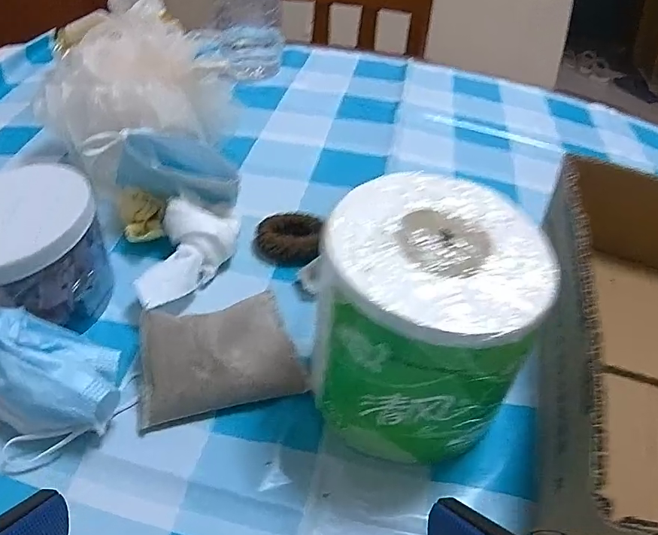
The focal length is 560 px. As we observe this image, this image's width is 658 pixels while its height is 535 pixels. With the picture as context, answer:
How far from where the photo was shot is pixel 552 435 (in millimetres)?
246

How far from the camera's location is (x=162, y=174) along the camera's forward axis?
34.6cm

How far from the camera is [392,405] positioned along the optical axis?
0.228 m

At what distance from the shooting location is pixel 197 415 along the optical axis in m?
0.269

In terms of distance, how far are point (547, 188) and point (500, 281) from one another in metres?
0.284

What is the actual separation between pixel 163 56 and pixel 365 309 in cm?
29.0

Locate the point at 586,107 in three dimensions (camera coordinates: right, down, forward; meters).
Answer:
(0.315, -0.205, 0.615)

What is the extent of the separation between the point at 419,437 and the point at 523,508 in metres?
0.068

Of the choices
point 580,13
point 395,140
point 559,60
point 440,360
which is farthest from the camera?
point 580,13

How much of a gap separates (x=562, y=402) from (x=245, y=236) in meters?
0.229

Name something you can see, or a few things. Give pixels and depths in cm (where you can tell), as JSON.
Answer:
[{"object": "white sock", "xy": [191, 260], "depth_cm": 32.3}, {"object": "white bath pouf", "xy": [134, 80], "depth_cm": 37.4}, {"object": "green toilet roll", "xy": [435, 313], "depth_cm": 19.8}, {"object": "white lid", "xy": [25, 249], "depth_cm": 25.5}, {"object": "brown hair tie", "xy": [289, 238]}]

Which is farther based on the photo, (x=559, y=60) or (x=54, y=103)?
(x=559, y=60)

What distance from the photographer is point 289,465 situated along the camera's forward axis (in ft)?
0.830

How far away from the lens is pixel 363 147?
476mm

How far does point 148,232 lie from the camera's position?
1.186 feet

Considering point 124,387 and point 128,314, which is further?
point 128,314

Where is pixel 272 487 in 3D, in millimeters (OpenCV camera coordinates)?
(-25, 101, 244)

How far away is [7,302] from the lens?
264 mm
